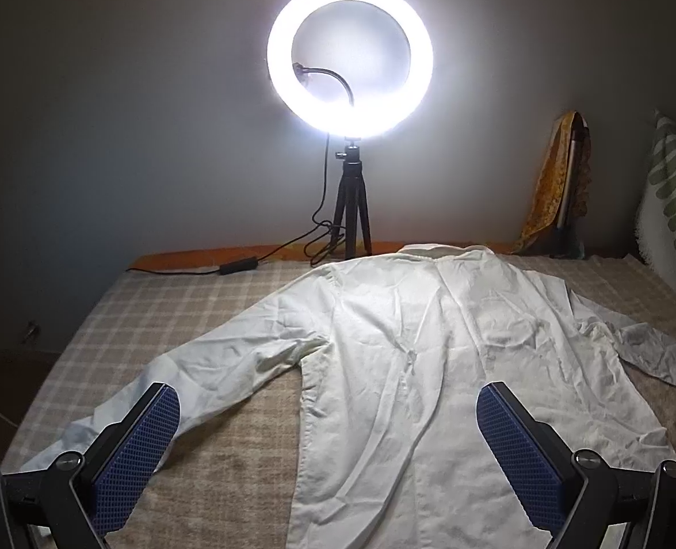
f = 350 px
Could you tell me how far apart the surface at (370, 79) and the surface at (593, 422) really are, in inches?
Just about 22.6 inches.
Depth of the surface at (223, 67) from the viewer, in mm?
The camera is 499 millimeters from the surface at (223, 67).
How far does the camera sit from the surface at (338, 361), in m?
That's 0.400 meters.
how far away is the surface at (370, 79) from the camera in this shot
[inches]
Somewhere near 20.0 inches.
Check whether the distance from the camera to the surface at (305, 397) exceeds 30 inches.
No
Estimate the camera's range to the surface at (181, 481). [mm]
That's 263 millimeters.
